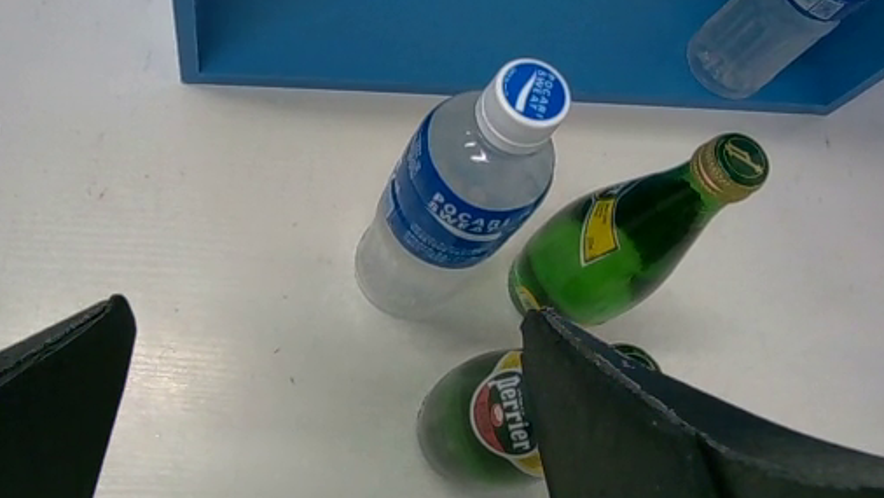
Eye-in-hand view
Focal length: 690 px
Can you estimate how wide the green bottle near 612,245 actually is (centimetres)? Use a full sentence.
The real-world width of the green bottle near 612,245 is close to 5.2 centimeters.

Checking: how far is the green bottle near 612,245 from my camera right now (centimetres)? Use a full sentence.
The range from the camera to the green bottle near 612,245 is 33.8 centimeters.

